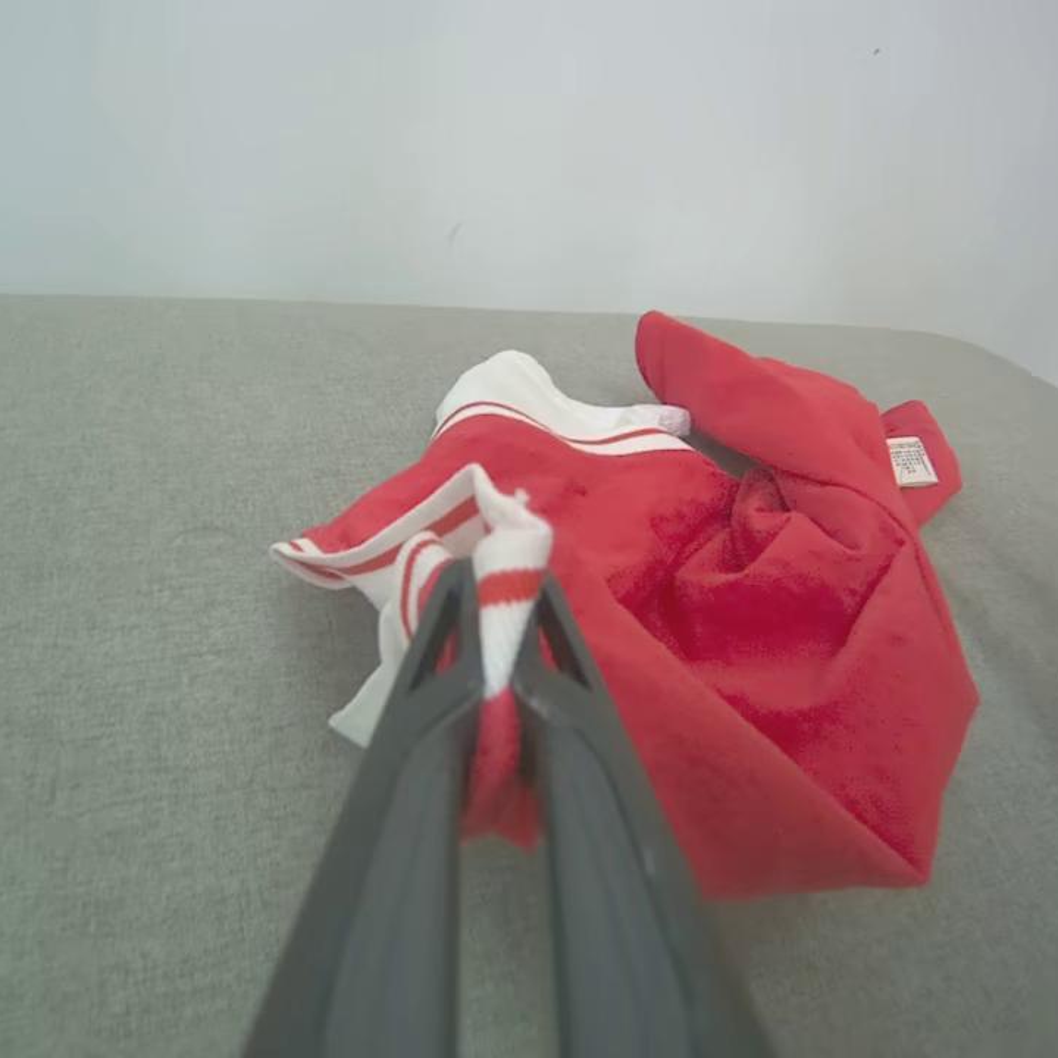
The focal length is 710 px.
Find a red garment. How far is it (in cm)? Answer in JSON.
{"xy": [751, 585], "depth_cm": 22.6}
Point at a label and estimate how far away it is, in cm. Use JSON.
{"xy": [914, 453], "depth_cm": 34.2}
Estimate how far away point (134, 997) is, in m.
0.152
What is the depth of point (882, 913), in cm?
19.7
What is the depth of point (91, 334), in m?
0.356
